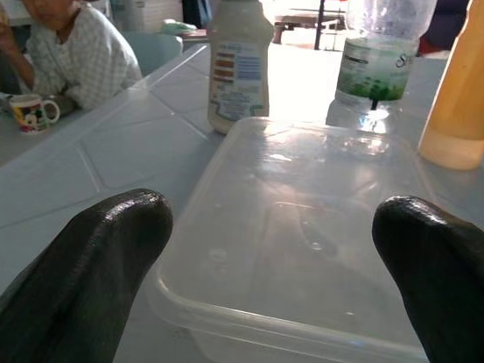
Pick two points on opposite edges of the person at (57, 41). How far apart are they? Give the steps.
Actual span ≈ 30.1 cm
Opposite edges: (15, 69), (101, 14)
Span in pixels = √((101 - 15)² + (69 - 14)²) = 102 px
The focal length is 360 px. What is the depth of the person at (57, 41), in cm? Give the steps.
Depth = focal length × actual span / span in pixels = 360 × 30.1 / 102 = 106.2 cm
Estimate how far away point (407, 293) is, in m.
0.087
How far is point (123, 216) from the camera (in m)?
0.079
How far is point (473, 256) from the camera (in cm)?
6.6
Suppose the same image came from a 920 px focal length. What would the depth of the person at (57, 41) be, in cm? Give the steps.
Depth = focal length × actual span / span in pixels = 920 × 30.1 / 102 = 271.5 cm
